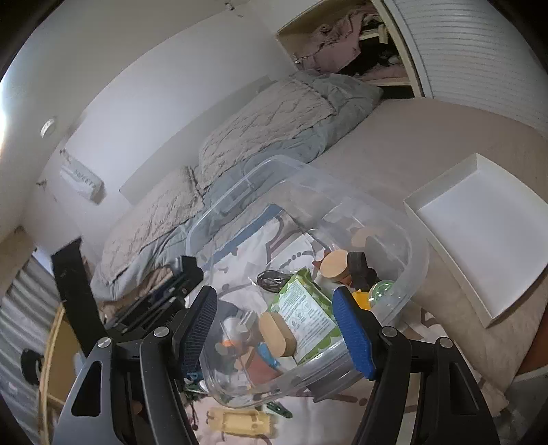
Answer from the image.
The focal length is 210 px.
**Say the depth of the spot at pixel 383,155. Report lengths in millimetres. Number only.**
571

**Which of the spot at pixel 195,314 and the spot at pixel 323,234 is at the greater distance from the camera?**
spot at pixel 323,234

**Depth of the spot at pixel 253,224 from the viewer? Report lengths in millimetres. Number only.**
687

